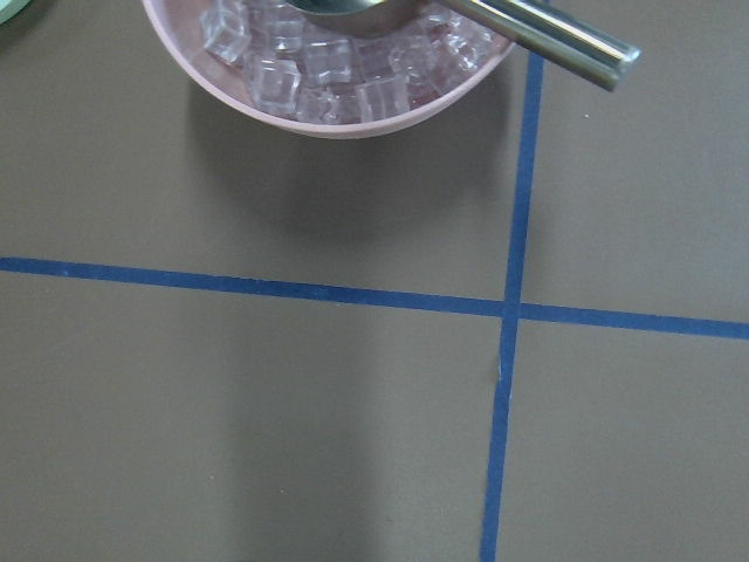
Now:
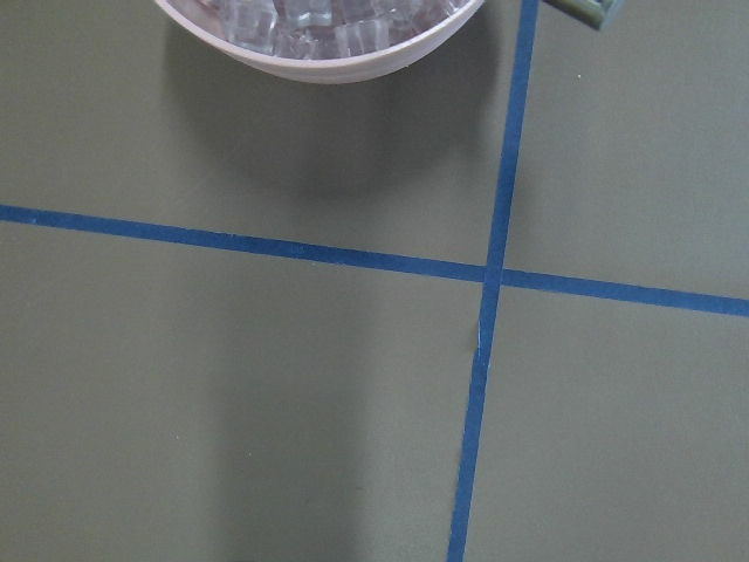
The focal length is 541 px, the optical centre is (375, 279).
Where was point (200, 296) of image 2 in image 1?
[229, 340]
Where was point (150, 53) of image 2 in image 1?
[172, 107]
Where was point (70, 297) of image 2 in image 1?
[104, 345]
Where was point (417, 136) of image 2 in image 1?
[432, 178]
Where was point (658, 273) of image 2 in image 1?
[670, 302]
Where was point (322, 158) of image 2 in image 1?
[342, 203]
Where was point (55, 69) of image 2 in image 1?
[81, 126]
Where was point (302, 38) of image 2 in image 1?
[323, 96]
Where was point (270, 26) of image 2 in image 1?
[293, 85]
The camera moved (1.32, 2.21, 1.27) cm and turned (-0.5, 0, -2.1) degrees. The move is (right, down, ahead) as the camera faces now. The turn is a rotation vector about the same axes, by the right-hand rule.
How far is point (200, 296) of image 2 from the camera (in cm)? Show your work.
Same point in image 1: (229, 340)
Lens distortion: small
Without the rotation = (229, 340) rotated by (0.5, 0, 2.1) degrees = (227, 330)
Disparity in y = 330 - 296 = 34 px
Pixels from centre = 330 - 279 = 51 px
Depth = (focal length * move down - pixels from centre * move ahead) / disparity = (541 * 2.21 - 51 * 1.27) / 34 = (1195.61 - 64.77) / 34 = 1130.84 / 34 = 33.3 cm
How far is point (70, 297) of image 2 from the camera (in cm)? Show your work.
Same point in image 1: (104, 345)
Lens distortion: small
Without the rotation = (104, 345) rotated by (0.5, 0, 2.1) degrees = (102, 330)
Disparity in y = 330 - 297 = 33 px
Pixels from centre = 330 - 279 = 51 px
Depth = (focal length * move down - pixels from centre * move ahead) / disparity = (541 * 2.21 - 51 * 1.27) / 33 = (1195.61 - 64.77) / 33 = 1130.84 / 33 = 34.3 cm
